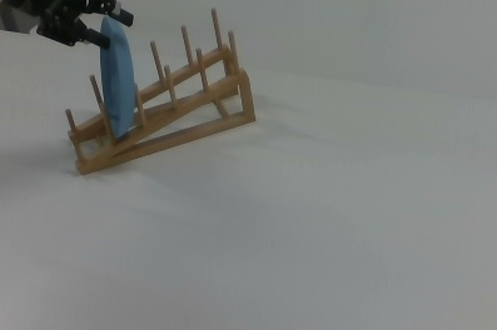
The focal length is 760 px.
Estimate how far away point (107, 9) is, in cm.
110.5
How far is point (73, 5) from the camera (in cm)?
109.4
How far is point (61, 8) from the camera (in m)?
1.094
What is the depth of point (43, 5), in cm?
106.9
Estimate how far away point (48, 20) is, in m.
1.129
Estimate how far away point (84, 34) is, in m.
1.160
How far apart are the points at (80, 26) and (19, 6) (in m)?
0.116
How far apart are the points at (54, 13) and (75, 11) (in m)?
0.034
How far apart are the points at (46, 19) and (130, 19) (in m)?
0.123
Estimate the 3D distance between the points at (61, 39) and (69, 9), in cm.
7.9
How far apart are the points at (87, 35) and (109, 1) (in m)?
0.094
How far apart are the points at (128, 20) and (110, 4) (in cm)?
4.4
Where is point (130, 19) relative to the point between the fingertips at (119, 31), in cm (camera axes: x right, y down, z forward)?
2.2, -1.6, -2.6
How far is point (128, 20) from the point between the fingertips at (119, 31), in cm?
3.9
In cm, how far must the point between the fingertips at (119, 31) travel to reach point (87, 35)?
5.0
